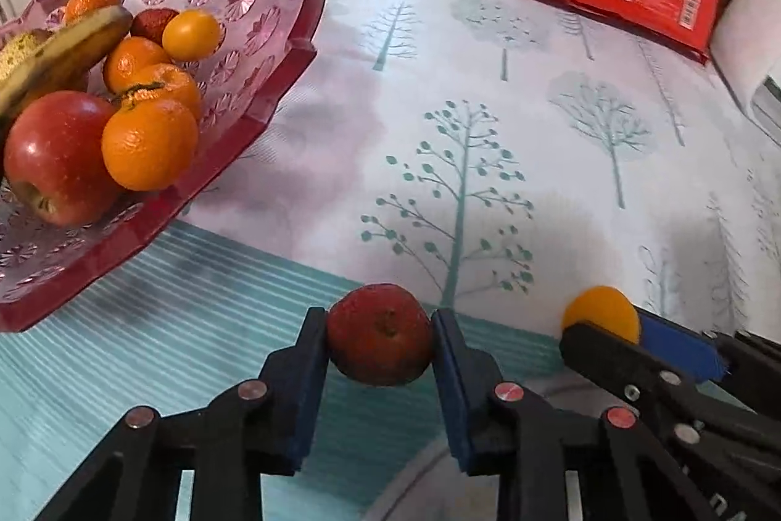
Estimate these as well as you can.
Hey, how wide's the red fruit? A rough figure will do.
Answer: 3 centimetres
